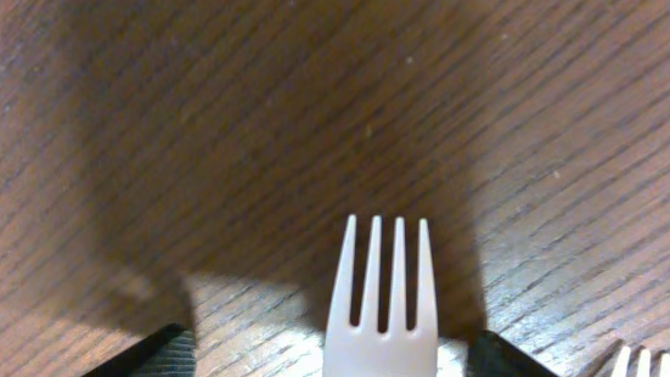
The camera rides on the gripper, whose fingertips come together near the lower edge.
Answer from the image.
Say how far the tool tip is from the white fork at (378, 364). The white fork at (378, 364) is 1.3cm away.
